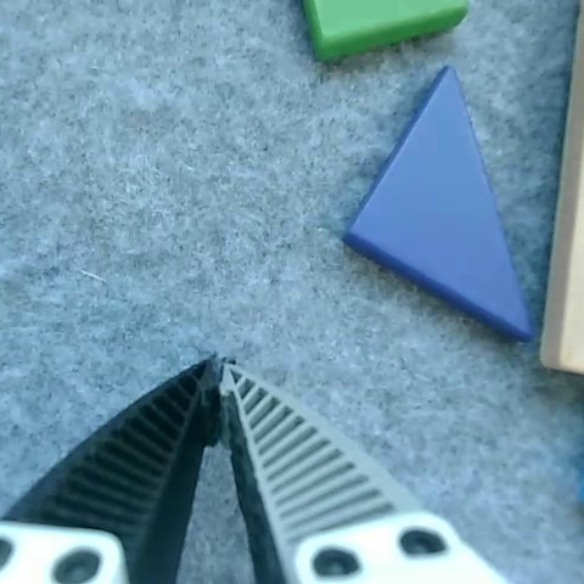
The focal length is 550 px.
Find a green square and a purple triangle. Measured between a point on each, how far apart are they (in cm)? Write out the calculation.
Green square: pixel (378, 20), depth ~ 12.5 cm
Purple triangle: pixel (443, 207), depth ~ 12.1 cm
Offset in the image plane ~ 4.5 cm
Depth offset = 12.5 - 12.1 = 0.4 cm
Distance = sqrt(offset in the image plane**2 + depth offset**2) = sqrt(4.5**2 + 0.4**2) = 4.5 cm
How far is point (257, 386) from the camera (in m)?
0.113
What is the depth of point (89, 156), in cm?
13.6
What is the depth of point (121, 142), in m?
0.136
